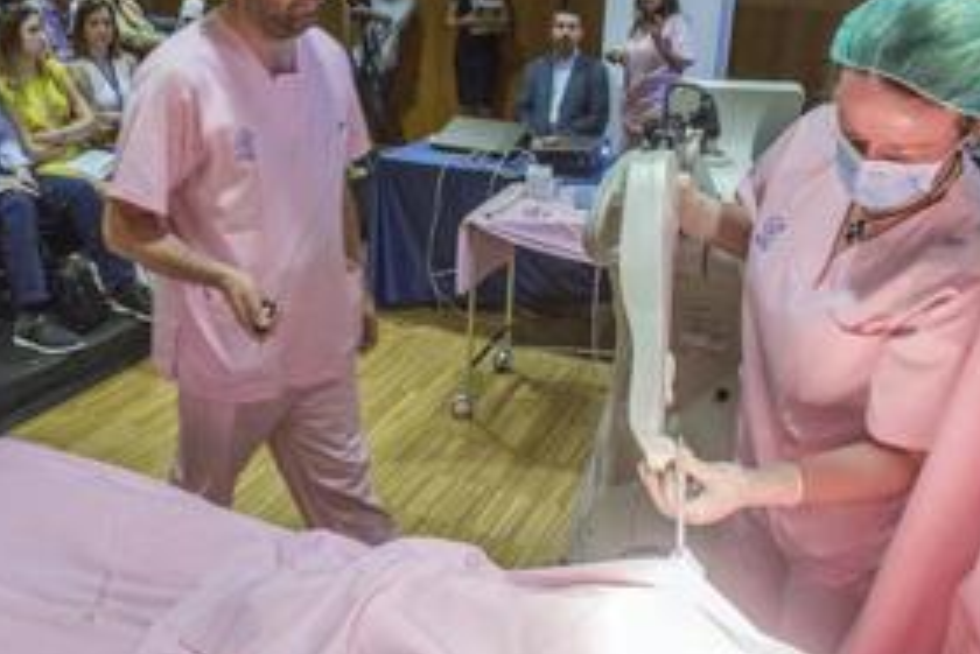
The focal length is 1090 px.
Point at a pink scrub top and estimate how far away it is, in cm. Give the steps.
Location: (852, 333)
Edge pixels: (820, 582), (834, 110)
Span in pixels = sqrt((834 - 820)^2 + (582 - 110)^2) = 472 px
Physical span ≈ 67.8 cm
Depth = focal length * physical span / span in pixels = 1090 * 67.8 / 472 = 156.6 cm
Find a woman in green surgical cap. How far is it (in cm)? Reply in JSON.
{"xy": [859, 299], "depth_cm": 152.5}
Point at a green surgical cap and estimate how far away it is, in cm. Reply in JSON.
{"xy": [939, 47], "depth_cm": 142.8}
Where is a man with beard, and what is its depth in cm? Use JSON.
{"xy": [260, 211], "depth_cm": 210.8}
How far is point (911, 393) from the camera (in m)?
1.435
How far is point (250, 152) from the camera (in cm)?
205.2
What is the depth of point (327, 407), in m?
2.338
